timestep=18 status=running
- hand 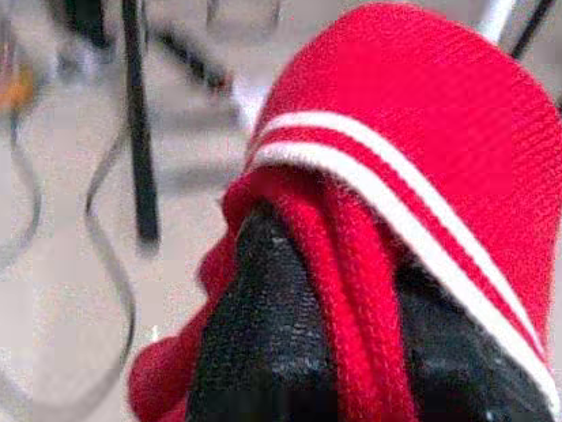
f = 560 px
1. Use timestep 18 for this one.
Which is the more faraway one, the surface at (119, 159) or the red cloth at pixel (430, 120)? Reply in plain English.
Looks like the surface at (119, 159).
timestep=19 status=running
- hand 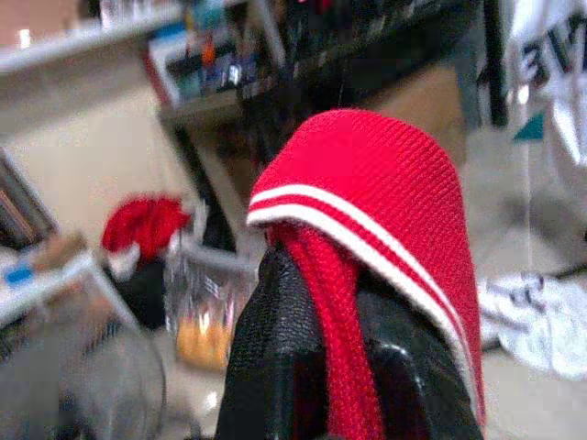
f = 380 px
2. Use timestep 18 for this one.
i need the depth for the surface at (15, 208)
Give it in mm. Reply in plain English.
Around 903 millimetres.
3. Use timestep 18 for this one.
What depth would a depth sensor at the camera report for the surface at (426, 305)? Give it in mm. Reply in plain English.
About 65 millimetres.
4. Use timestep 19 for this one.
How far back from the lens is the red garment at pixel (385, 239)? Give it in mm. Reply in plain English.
That's 66 millimetres.
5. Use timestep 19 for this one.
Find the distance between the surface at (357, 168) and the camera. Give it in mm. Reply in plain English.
It's about 74 millimetres away.
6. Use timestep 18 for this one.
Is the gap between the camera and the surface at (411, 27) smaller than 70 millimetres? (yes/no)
no
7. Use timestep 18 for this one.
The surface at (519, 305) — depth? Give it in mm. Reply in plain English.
Somewhere near 67 millimetres.
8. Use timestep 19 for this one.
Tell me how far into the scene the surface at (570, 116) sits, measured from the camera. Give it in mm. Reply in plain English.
727 millimetres or so.
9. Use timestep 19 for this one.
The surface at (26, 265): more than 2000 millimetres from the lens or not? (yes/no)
no
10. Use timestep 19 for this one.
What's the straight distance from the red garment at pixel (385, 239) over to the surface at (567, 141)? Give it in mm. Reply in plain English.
I'd say 876 millimetres.
